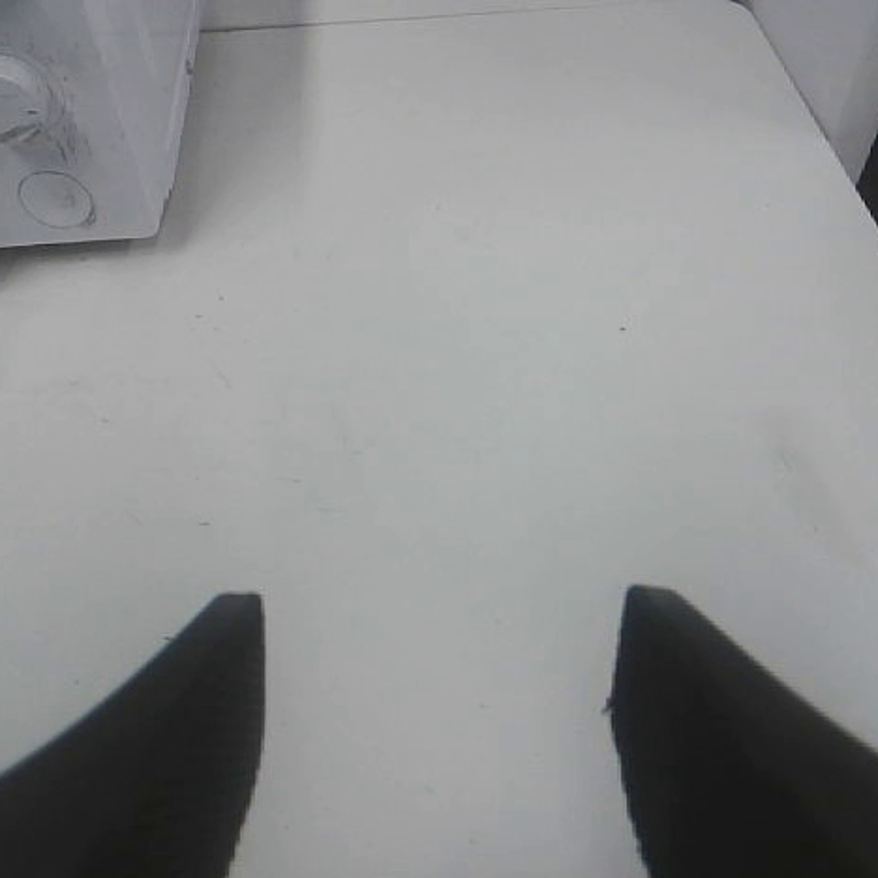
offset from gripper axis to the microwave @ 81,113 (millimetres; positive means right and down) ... [-163, -46]
